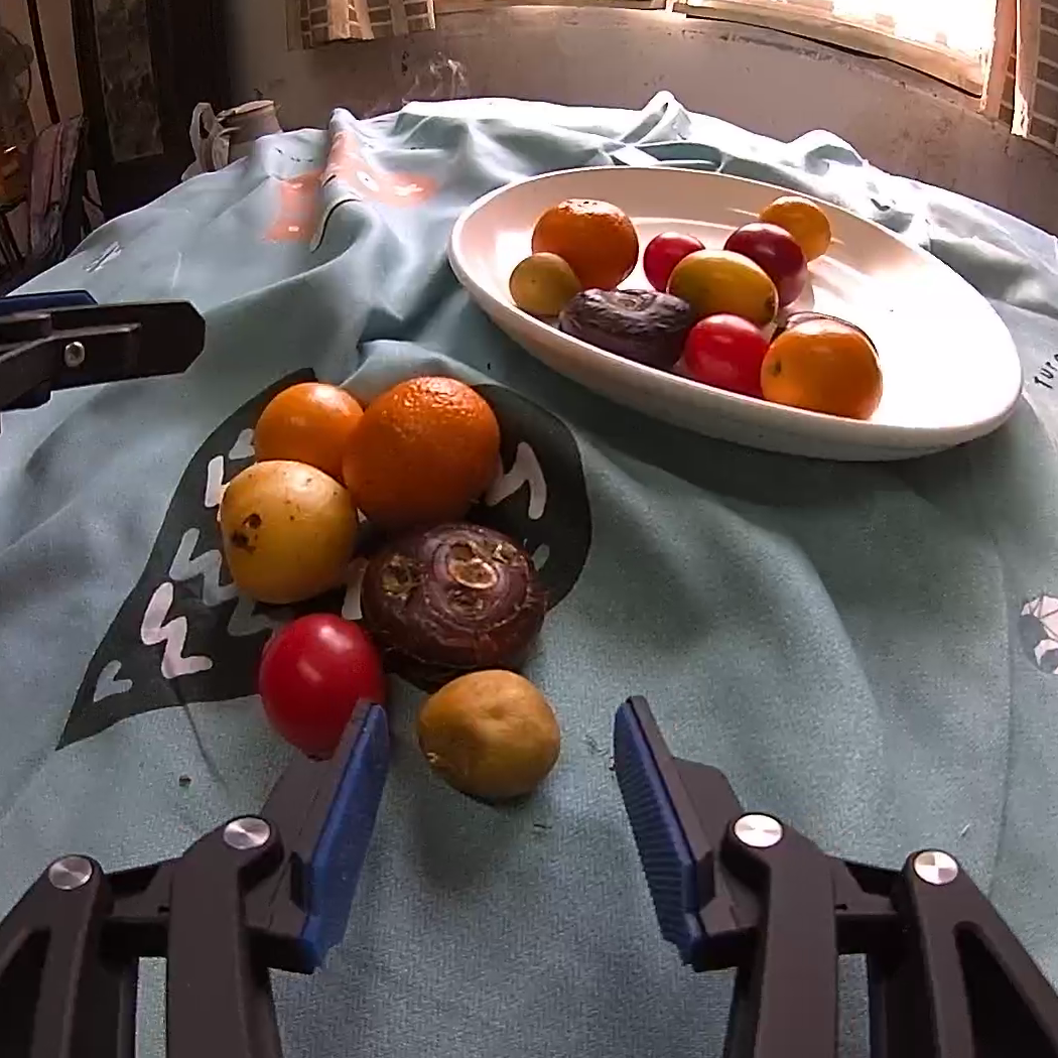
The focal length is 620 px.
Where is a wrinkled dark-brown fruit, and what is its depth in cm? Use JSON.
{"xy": [452, 598], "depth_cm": 13.6}
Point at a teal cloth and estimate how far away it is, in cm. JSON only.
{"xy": [878, 644], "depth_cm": 14.4}
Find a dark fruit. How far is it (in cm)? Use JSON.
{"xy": [638, 325], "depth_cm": 18.7}
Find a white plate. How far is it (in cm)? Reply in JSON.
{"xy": [951, 371], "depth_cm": 20.7}
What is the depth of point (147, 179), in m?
1.261
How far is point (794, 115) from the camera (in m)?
0.756
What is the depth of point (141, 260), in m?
0.313
